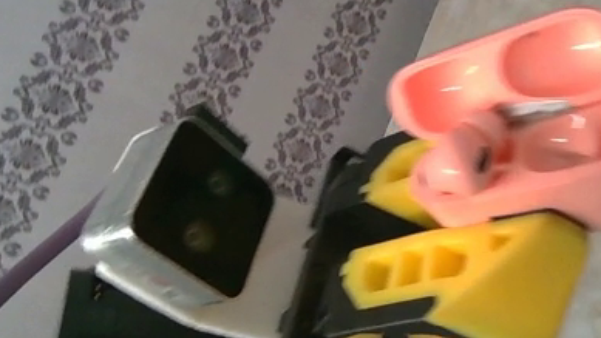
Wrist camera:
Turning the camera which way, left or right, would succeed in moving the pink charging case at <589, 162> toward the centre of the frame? Right.
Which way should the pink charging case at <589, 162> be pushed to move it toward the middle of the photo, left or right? Left.
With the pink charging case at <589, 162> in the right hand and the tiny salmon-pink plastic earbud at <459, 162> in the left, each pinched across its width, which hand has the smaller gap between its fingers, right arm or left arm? Left arm.
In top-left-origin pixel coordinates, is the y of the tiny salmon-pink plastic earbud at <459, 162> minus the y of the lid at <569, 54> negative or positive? Positive.
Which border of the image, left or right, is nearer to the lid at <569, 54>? Right.
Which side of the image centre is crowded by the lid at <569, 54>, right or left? Right.
